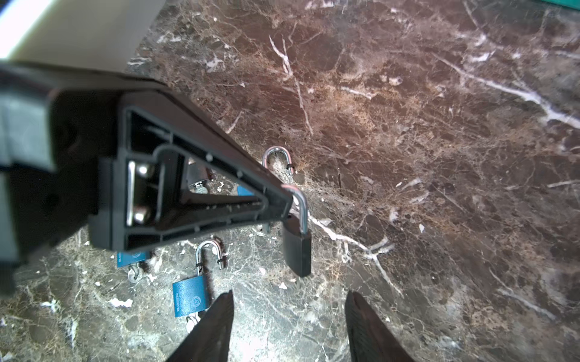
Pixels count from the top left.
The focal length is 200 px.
Input: Suppose a radar at the camera lens pinged once. Would the echo off the dark grey padlock near x=297, y=242 arrive before the echo off the large blue padlock near x=192, y=300?
Output: yes
Input: After mirroring the image horizontally, which of the two has the larger x coordinate, the dark grey padlock near x=297, y=242 or the large blue padlock near x=192, y=300?
Output: the large blue padlock
Input: If a photographer sorted just the large blue padlock near x=192, y=300 and the dark grey padlock near x=297, y=242 into near and far layers, would the large blue padlock near x=192, y=300 go in the foreground or the background?
Output: the background
Input: If the photo were flipped upside down, which of the dark grey padlock near x=297, y=242 or the large blue padlock near x=192, y=300 would end up nearer the top edge?
Output: the large blue padlock
Input: After trading the spots of the large blue padlock near x=192, y=300 and the dark grey padlock near x=297, y=242, which way would the large blue padlock near x=192, y=300 have moved in the picture, left or right?
Output: right
